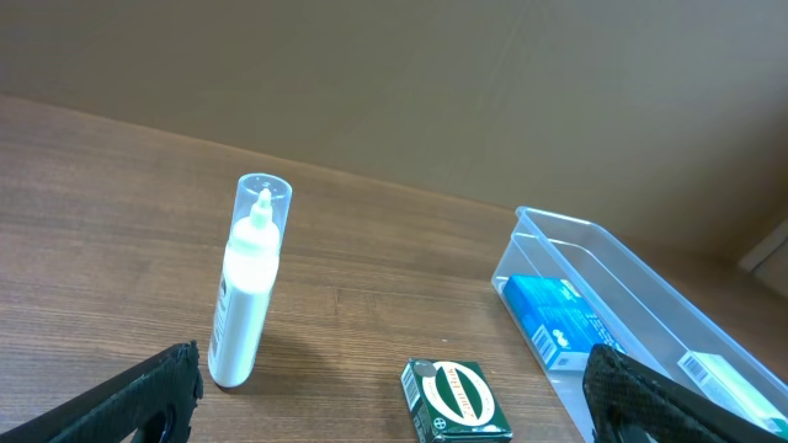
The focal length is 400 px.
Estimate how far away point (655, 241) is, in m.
0.823
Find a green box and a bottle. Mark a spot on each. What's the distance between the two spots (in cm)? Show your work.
Green box: pixel (452, 405), depth: about 27.7 cm
Bottle: pixel (250, 268), depth: about 21.9 cm
Gap across the image: about 15.7 cm
Depth gap = 27.7 - 21.9 = 5.8 cm
Total distance = sqrt(gap across the image^2 + depth gap^2) = sqrt(15.7^2 + 5.8^2) = 16.7 cm
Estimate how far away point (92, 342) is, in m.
0.259
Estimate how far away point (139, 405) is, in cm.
7.4
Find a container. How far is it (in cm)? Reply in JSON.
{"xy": [653, 309], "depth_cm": 40.5}
